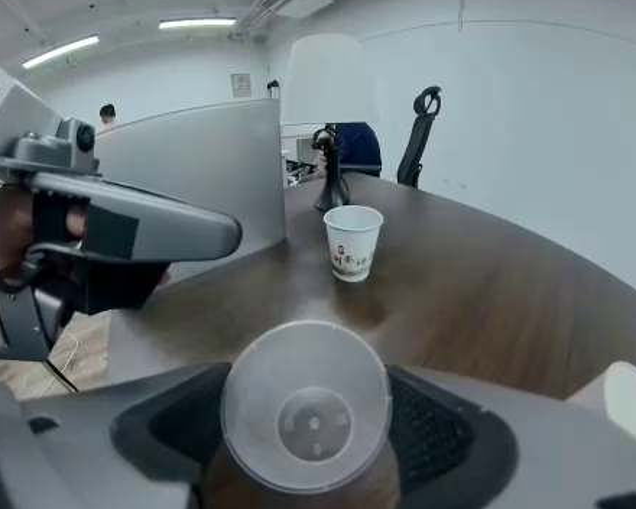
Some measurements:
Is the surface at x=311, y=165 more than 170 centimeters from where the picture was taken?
Yes.

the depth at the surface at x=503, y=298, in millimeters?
About 251 millimeters.

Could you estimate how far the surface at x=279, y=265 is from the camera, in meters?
Estimated at 0.337 meters.

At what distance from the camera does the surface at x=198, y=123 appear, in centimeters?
I'd say 21.8 centimeters.

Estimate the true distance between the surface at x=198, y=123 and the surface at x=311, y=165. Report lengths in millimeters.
Somewhere around 4157 millimeters.

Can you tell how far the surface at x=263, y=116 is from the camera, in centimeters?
26.3 centimeters, roughly.

